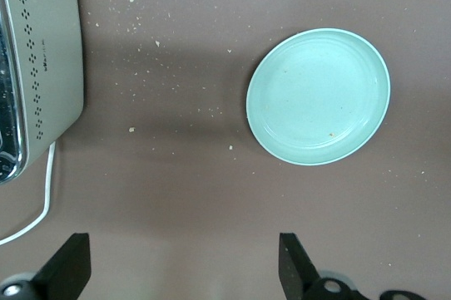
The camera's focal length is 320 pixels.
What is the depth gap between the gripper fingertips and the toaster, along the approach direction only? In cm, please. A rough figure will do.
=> The toaster is 11 cm ahead.
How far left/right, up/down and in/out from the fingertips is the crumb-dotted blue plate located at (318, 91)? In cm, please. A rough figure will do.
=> Go 17 cm to the right, 7 cm up and 31 cm forward.
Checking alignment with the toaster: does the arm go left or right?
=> Left, I think.
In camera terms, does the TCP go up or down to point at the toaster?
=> Camera frame says up.
